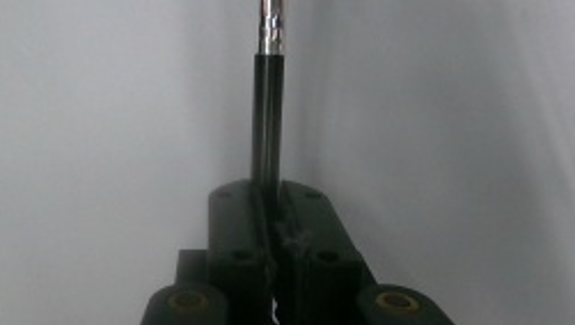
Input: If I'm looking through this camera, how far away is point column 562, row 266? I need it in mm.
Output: ~140 millimeters
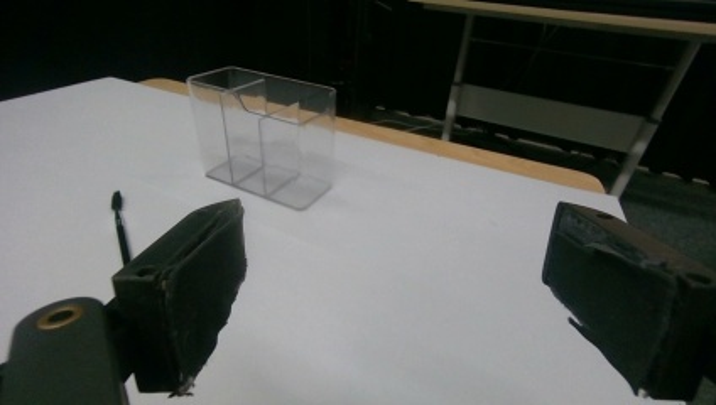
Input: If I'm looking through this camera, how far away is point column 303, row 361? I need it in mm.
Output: ~215 millimeters
